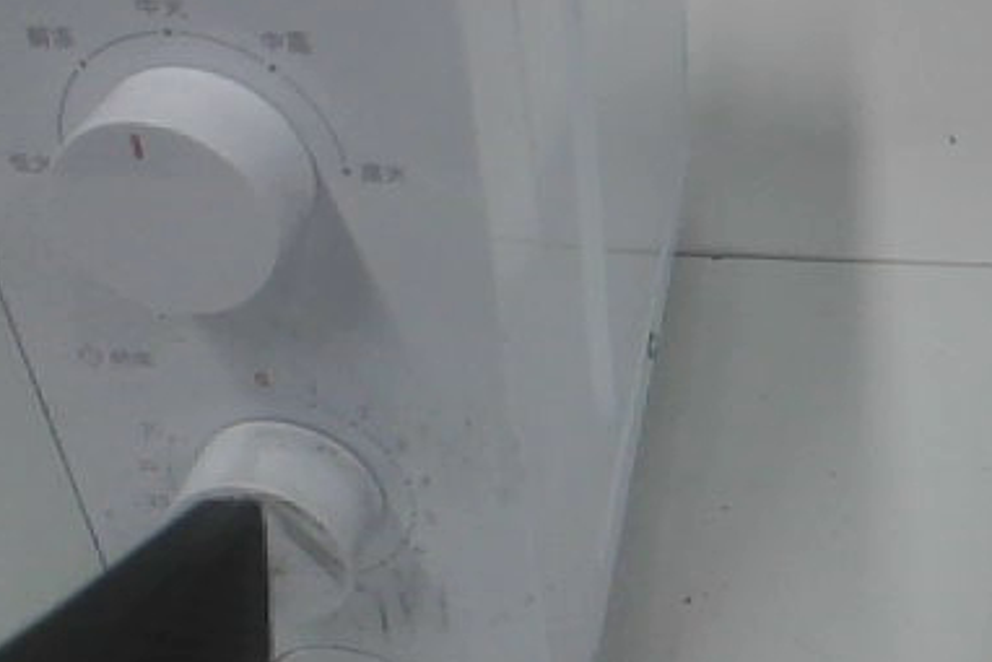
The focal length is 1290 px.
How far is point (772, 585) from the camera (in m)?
0.375
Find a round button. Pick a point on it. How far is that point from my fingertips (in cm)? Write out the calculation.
Where the fingertips would meet: at (651, 588), depth ≈ 12.0 cm
Round button: at (177, 198), depth ≈ 19.8 cm
Forward = object depth - fingertip depth = 19.8 - 12.0 = 7.8 cm
Right of the fingertips ≈ -7.2 cm
Down from the fingertips ≈ -3.9 cm
Straight-line distance = sqrt(forward^2 + right^2 + down^2) = sqrt(7.8^2 + (-7.2)^2 + (-3.9)^2) = 11.3 cm
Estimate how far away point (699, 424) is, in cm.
43.4
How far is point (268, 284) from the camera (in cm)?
22.6
